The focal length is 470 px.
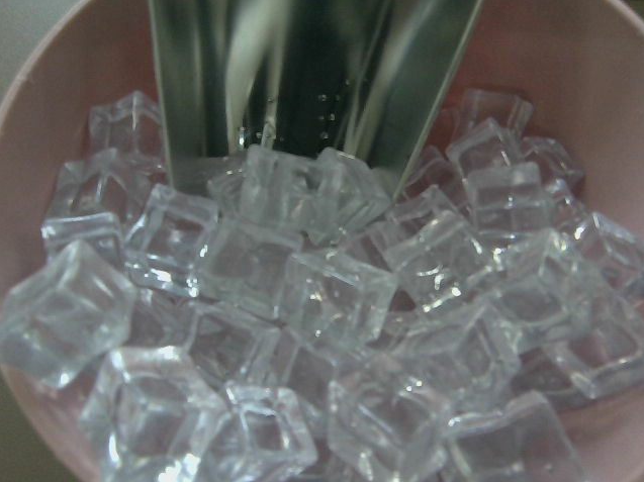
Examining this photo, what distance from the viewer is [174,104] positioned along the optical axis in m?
0.151

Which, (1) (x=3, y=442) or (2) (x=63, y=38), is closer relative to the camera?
(2) (x=63, y=38)

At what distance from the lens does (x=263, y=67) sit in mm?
154

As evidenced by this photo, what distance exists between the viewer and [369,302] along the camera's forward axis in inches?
5.66

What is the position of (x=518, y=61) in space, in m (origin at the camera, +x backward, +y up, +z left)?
(-0.184, 0.071, -0.077)

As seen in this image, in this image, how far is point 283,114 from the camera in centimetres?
16.7

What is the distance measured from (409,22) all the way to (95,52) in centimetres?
10.4

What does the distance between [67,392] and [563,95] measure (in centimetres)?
19.4

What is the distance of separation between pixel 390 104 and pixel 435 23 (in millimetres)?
30

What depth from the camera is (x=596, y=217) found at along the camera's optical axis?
6.31 inches

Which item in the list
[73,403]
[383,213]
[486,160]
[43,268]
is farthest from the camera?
[486,160]

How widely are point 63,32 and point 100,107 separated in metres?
0.026

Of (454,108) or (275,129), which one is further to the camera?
(454,108)

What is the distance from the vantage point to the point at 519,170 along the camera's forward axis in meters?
0.173

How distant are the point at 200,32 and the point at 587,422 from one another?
0.534 feet

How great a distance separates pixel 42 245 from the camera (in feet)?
0.507

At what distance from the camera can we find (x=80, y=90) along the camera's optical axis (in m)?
0.158

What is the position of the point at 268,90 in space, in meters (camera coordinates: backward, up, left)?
(-0.160, 0.051, 0.018)

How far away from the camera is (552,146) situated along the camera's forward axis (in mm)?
184

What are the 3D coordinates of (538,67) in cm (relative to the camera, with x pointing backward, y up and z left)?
(-18.1, 6.7, -8.4)

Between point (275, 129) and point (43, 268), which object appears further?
point (275, 129)

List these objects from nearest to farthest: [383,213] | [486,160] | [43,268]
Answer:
[43,268] → [383,213] → [486,160]

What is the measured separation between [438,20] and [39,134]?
128 mm
